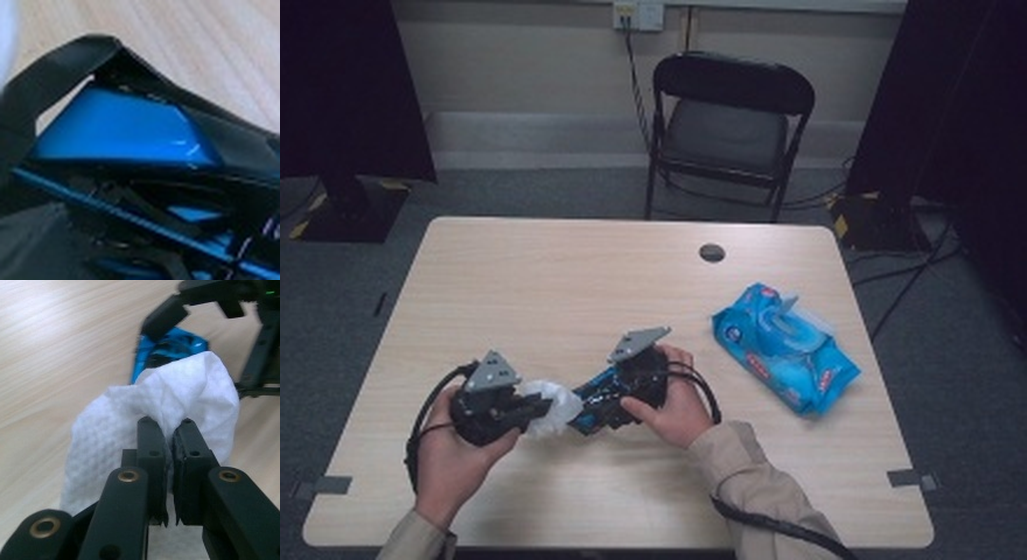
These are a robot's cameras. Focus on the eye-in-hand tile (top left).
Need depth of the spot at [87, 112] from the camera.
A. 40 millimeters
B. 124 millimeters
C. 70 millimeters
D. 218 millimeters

B

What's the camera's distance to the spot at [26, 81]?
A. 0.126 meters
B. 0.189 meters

A

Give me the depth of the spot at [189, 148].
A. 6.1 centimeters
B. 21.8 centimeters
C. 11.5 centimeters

C

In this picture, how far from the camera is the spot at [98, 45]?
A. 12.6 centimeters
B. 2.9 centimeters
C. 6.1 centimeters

A

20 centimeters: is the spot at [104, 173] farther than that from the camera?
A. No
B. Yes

A

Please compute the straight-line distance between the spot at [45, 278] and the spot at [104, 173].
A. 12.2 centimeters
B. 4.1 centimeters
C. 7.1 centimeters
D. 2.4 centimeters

B

